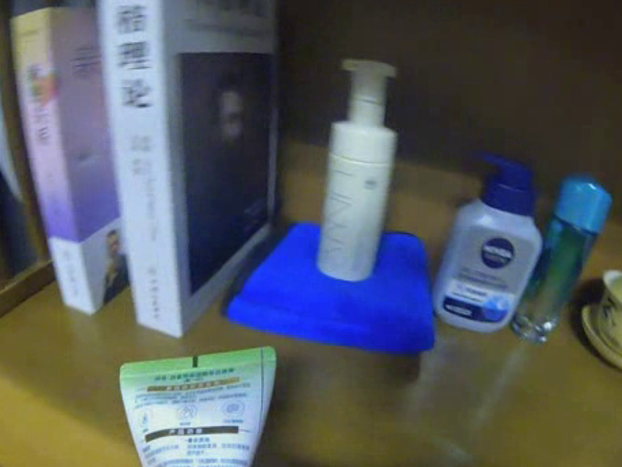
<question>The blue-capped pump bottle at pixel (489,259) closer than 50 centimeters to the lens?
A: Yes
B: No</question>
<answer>A</answer>
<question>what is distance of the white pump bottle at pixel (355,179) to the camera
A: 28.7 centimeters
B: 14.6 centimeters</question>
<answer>A</answer>
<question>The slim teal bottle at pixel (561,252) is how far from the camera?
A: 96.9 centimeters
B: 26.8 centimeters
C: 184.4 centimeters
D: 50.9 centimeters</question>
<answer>B</answer>
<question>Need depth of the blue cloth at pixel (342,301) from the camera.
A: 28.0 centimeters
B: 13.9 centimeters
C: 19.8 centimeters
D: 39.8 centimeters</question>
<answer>A</answer>
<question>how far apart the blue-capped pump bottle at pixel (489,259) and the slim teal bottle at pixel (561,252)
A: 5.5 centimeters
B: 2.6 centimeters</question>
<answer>A</answer>
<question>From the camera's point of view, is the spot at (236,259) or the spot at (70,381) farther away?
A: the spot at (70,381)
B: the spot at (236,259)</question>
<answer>B</answer>
